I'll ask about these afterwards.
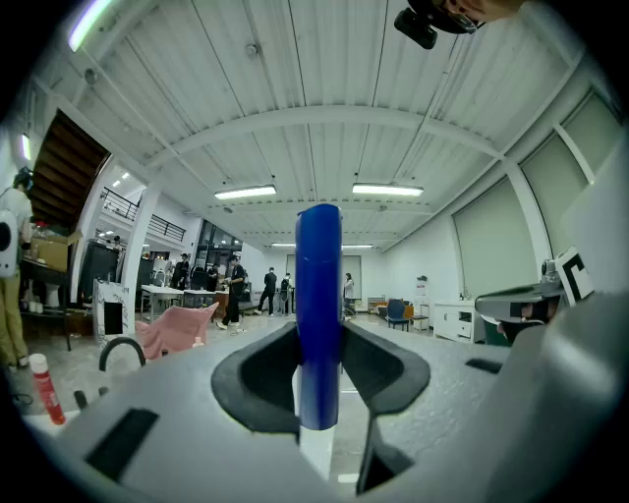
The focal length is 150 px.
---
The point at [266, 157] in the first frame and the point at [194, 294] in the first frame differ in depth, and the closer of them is the point at [266, 157] in the first frame.
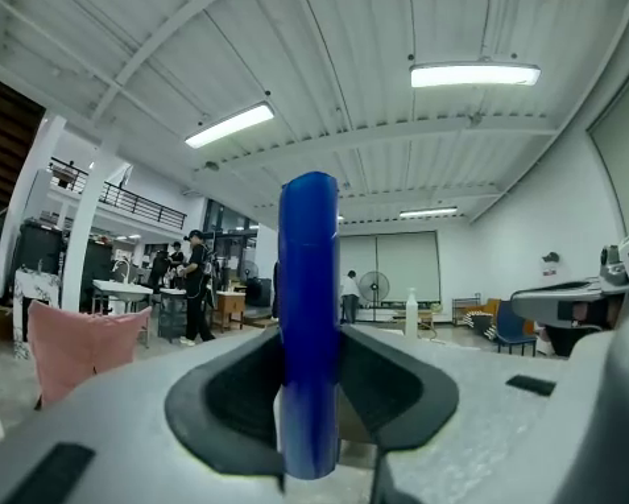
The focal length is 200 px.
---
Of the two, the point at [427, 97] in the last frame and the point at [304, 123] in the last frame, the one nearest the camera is the point at [427, 97] in the last frame.
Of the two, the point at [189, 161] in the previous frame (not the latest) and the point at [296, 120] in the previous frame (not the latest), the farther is the point at [189, 161] in the previous frame (not the latest).
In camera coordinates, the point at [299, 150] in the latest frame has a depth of 2.37 metres.
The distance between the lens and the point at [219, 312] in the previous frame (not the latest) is 3.69 metres.
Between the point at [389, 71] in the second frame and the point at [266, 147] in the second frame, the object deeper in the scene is the point at [266, 147] in the second frame.
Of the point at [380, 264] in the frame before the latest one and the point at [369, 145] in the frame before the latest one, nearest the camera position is the point at [369, 145] in the frame before the latest one.
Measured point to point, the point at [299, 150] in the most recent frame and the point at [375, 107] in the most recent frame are 1.06 metres apart.
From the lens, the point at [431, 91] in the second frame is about 1.46 metres away.
